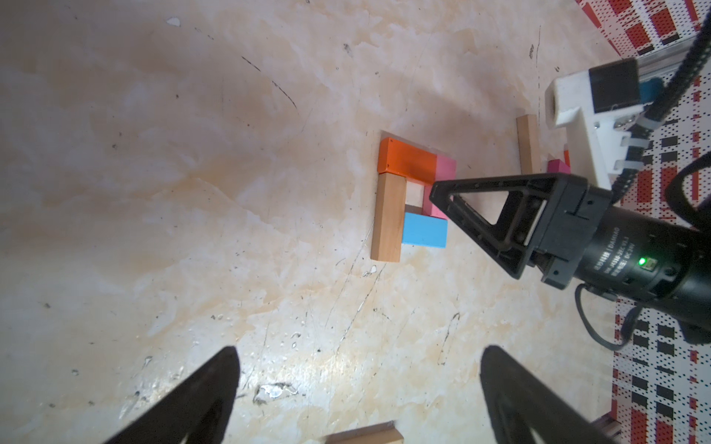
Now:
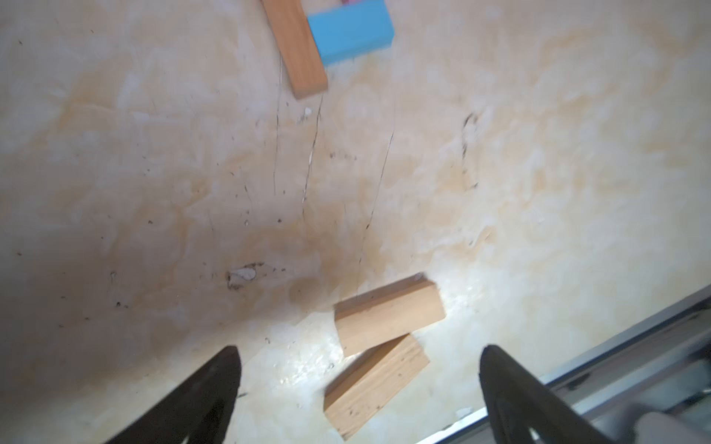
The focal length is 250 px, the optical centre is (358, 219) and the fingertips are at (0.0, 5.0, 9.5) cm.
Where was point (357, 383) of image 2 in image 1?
out of view
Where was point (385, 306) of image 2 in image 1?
out of view
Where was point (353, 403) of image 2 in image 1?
out of view
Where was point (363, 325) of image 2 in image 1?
out of view
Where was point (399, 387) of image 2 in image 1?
out of view
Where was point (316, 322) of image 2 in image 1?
out of view
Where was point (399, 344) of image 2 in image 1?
out of view
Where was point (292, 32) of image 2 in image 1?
[393, 216]
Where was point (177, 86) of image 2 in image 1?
[294, 206]
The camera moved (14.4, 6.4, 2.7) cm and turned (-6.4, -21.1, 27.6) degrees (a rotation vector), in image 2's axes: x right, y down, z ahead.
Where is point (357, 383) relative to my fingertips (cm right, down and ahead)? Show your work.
In image 1: out of view, so can't triangulate
Depth ≈ 16.7 cm
Right of the camera ≈ -0.1 cm
Down from the camera ≈ 10.3 cm
Offset = (right, down, depth) − fingertips = (-0.1, 10.3, 16.7) − (0.0, 5.0, 9.5) = (-0.1, 5.3, 7.2) cm
Between the fingers? no
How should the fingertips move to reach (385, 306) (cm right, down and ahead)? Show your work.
In image 1: out of view, so can't triangulate
Depth ≈ 17.2 cm
Right of the camera ≈ 1.8 cm
Down from the camera ≈ 5.6 cm
Offset = (right, down, depth) − fingertips = (1.8, 5.6, 17.2) − (0.0, 5.0, 9.5) = (1.8, 0.6, 7.7) cm
Between the fingers? no
